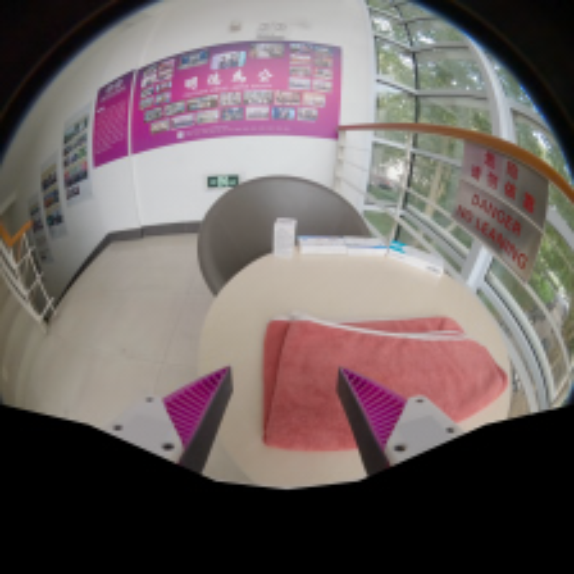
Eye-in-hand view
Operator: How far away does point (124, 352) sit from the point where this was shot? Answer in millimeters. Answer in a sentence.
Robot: The estimated depth of point (124, 352) from the camera is 1052 mm.
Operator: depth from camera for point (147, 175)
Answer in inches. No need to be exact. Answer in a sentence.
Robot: Point (147, 175) appears at a camera distance of 74 in.
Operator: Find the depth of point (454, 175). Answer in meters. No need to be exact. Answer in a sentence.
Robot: The camera sees point (454, 175) at a depth of 1.52 m.
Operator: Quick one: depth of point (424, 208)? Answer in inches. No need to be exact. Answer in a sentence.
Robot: Point (424, 208) has a depth from the camera of 85 in.
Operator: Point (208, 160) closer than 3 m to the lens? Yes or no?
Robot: Yes.
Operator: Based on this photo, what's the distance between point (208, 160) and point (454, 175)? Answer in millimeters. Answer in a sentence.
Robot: The segment joining point (208, 160) and point (454, 175) has a length of 2475 mm.
